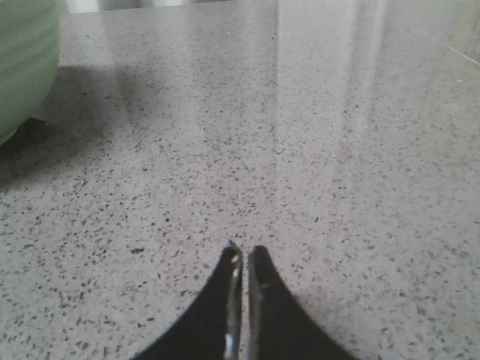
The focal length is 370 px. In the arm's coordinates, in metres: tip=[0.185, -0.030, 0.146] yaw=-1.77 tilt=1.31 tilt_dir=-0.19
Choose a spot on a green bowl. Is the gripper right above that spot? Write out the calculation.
Green bowl: at (28, 22)
Going straight down, the gripper lands at: (253, 339)
Gap right in the picture ≈ -0.111 m
Gap up in the picture ≈ 0.140 m
Picture right, in the arm's axes = (cos(yaw), sin(yaw)) = (cos(-1.77), sin(-1.77)) = (-0.198, -0.980)
Picture up, in the arm's axes = (-sin(yaw), cos(yaw)) = (0.980, -0.198)
Move = gap right * picture right + gap up * picture up = -0.111 * (-0.198, -0.980) + 0.140 * (0.980, -0.198) = (0.159, 0.081) m
New position = tip + move = (0.185, -0.030) + (0.159, 0.081) = (0.344, 0.051) m
Distance to move = sqrt(0.159^2 + 0.081^2) = 0.178 m
Lined up (within 0.02 m)? 0.178 >= 0.02, so no
